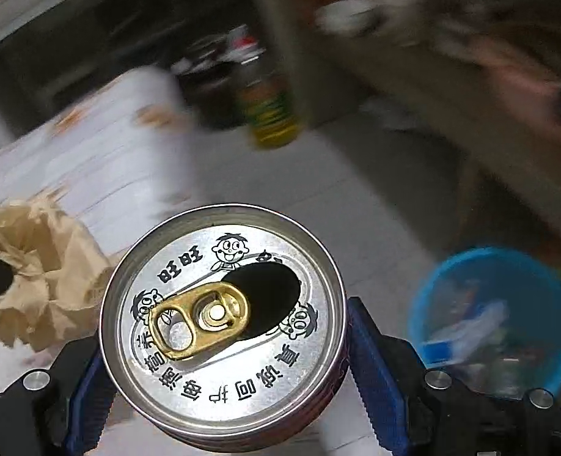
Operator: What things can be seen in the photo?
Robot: A drink can, a bottle of yellow liquid, a blue bin, crumpled brown paper, a wooden shelf
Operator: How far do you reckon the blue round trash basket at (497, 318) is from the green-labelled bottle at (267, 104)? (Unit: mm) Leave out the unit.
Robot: 833
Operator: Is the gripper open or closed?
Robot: Partly open, around a can
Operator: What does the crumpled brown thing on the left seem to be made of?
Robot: Paper
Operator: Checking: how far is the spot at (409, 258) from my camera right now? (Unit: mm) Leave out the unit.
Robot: 777
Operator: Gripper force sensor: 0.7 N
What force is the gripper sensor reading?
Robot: 0.7 N
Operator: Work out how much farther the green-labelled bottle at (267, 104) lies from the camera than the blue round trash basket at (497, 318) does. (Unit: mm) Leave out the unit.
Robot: 573
